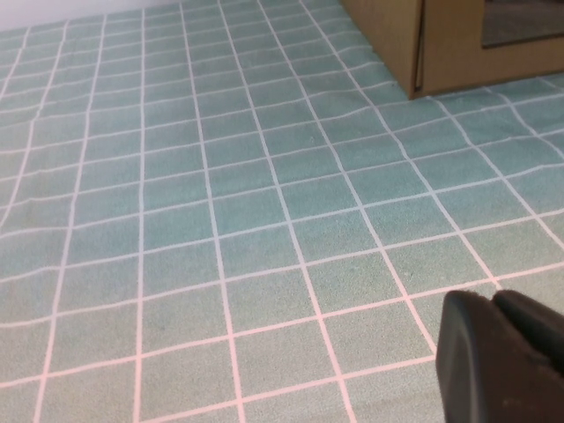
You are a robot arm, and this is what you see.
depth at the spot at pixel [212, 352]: 26.5 centimeters
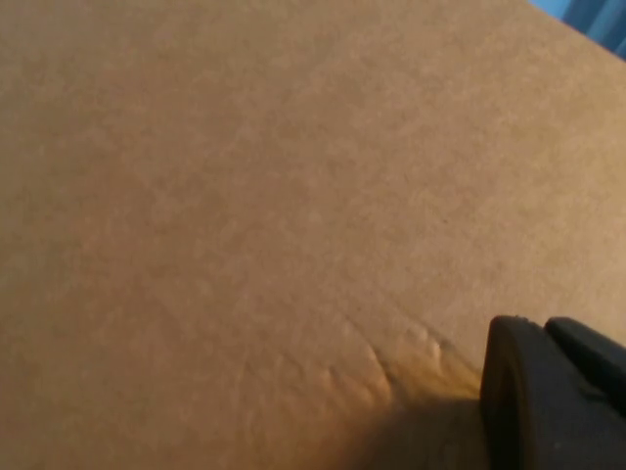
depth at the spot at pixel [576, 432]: 7.6 centimeters
